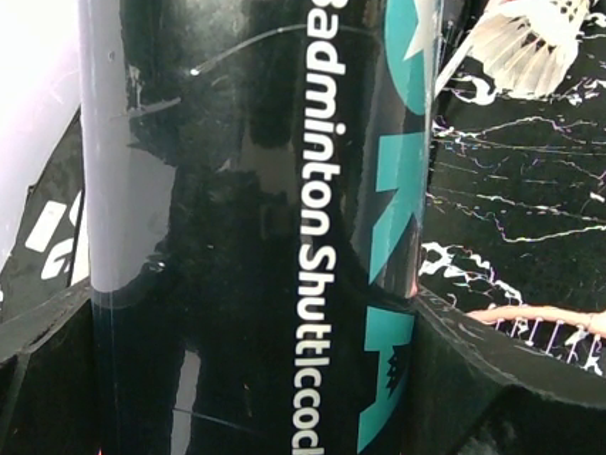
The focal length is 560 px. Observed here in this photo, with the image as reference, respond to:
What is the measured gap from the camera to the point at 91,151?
0.092 m

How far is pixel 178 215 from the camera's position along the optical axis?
8.5 centimetres

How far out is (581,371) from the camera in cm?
8.7

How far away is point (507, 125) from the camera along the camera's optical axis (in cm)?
38.1

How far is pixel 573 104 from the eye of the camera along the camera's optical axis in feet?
1.188

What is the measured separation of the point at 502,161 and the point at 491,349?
0.303m

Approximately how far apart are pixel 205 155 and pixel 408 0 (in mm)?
39

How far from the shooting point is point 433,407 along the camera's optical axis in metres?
0.109

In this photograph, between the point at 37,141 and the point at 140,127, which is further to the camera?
the point at 37,141

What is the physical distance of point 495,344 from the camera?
0.317ft

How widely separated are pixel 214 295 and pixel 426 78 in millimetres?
50

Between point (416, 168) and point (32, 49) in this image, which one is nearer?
point (416, 168)

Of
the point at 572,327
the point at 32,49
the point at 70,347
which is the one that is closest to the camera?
the point at 70,347

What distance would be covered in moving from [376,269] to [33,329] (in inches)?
2.43

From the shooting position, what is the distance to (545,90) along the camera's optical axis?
0.369 m

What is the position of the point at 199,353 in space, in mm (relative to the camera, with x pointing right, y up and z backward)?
(-17, -21, -91)

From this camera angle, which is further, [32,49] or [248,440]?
[32,49]

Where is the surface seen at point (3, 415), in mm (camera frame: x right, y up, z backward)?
(-44, -28, -79)

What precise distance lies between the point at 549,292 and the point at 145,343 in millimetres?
291

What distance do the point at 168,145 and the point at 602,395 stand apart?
0.067 m

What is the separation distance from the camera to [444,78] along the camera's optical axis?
40.9 centimetres

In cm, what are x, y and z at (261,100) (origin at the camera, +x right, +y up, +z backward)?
(-0.6, 1.9, -8.0)

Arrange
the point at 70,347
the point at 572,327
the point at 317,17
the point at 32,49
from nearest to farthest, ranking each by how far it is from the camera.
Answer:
the point at 317,17, the point at 70,347, the point at 572,327, the point at 32,49
